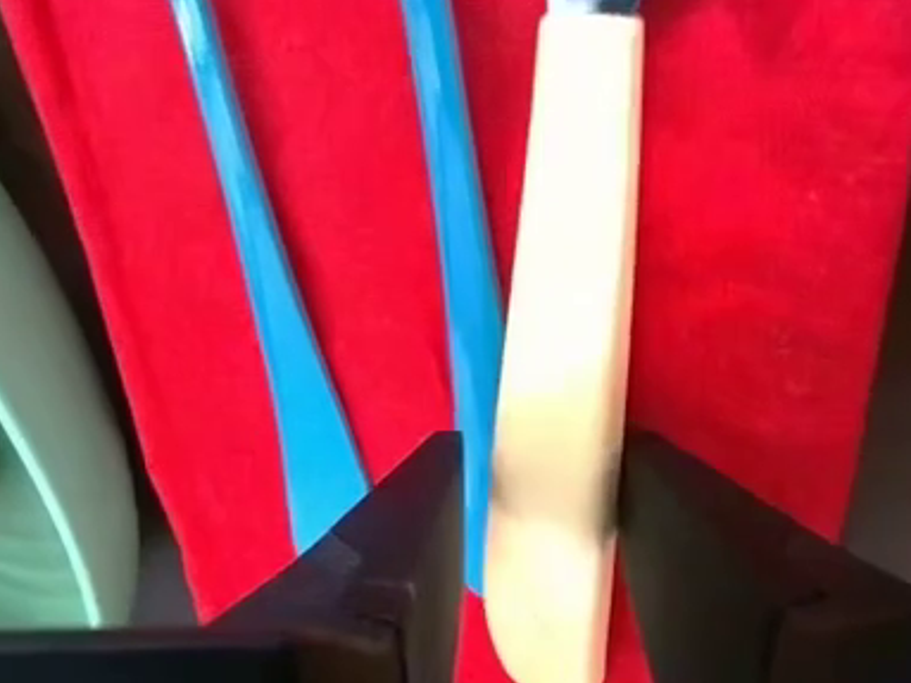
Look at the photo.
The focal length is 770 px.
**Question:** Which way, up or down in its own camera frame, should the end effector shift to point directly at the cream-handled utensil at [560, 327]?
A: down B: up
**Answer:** B

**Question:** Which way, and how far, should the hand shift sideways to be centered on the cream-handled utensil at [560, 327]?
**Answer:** 0.2 cm right

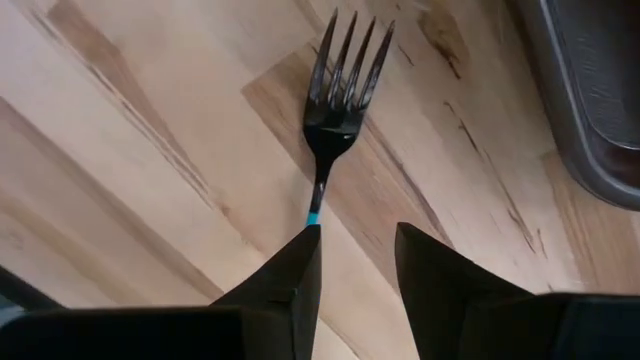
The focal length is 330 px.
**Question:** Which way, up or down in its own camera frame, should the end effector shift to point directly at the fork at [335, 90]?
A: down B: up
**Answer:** B

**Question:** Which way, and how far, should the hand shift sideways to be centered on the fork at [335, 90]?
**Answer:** 0.6 cm left

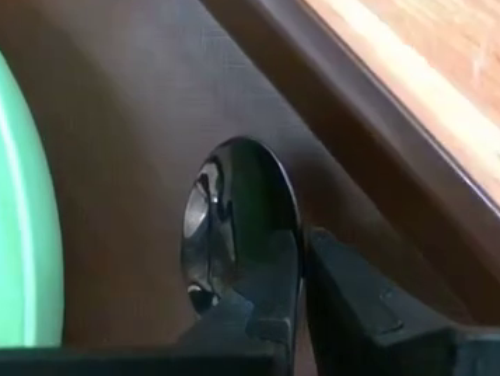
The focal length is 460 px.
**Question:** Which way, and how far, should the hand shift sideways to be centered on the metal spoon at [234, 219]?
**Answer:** 1.5 cm left

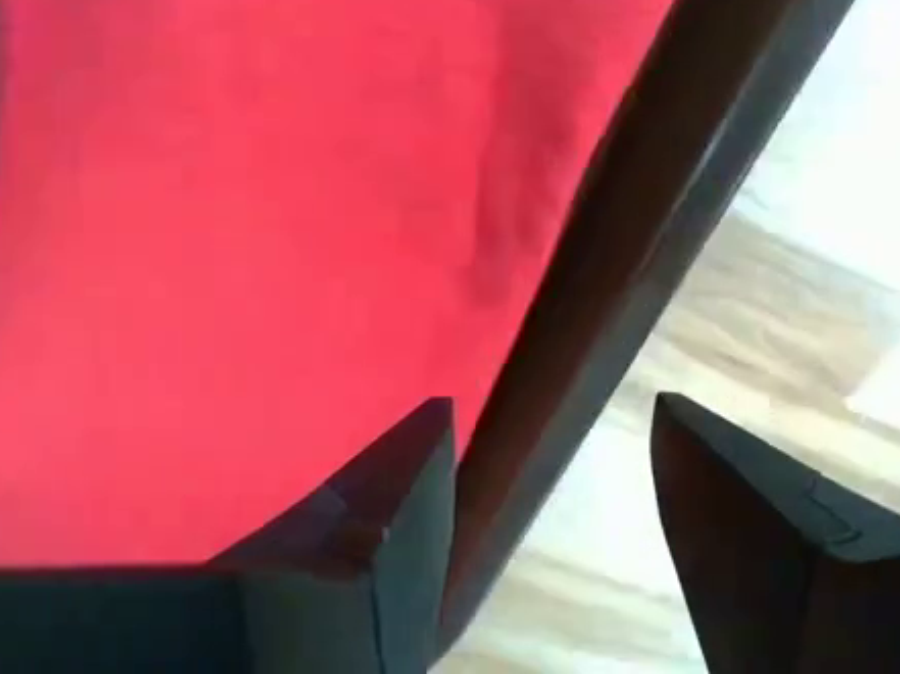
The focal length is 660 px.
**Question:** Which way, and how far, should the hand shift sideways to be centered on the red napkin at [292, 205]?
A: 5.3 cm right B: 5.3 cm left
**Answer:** B

